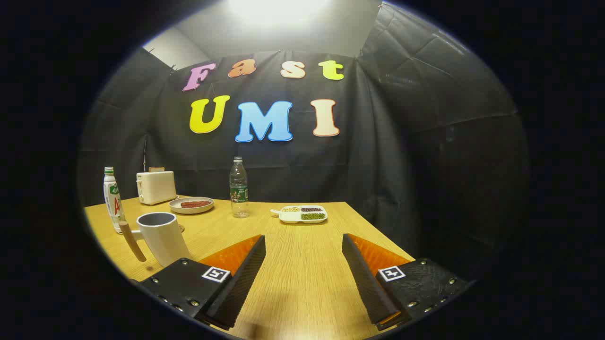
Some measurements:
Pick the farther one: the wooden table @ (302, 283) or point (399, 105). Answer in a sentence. The more distant is point (399, 105).
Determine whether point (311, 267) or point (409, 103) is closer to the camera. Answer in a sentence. I'd say point (311, 267).
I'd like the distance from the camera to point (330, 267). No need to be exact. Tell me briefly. Depth: 9 inches.
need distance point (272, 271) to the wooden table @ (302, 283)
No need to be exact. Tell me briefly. Straight line: 2 inches.
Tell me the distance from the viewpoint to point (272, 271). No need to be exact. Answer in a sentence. The camera is 8 inches from point (272, 271).
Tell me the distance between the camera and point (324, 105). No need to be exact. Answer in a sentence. That's 32 inches.
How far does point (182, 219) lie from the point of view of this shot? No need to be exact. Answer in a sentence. It's 15 inches away.
